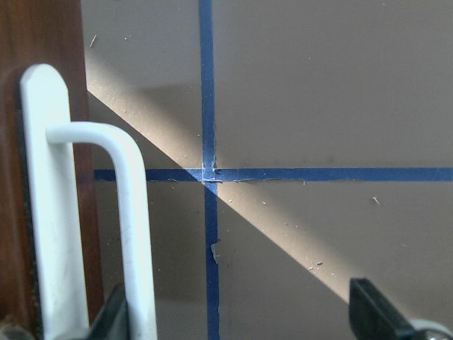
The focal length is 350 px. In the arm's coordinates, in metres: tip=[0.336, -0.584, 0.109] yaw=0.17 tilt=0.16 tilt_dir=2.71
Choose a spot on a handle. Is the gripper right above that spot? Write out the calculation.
Handle: pixel (50, 130)
Where the gripper would land: (250, 234)
Error right in the image ≈ -0.062 m
Error up in the image ≈ 0.071 m
Image right, in the arm's axes = (cos(yaw), sin(yaw)) = (cos(0.17), sin(0.17)) = (0.986, 0.169)
Image up, in the arm's axes = (-sin(yaw), cos(yaw)) = (-0.169, 0.986)
Move = error right × image right + error up × image up = -0.062 × (0.986, 0.169) + 0.071 × (-0.169, 0.986) = (-0.073, 0.060) m
New position = tip + move = (0.336, -0.584) + (-0.073, 0.060) = (0.263, -0.524) m
Distance to move = √((-0.073)² + 0.060²) = 0.094 m
Lined up (within 0.02 m)? 0.094 ≥ 0.02, so no
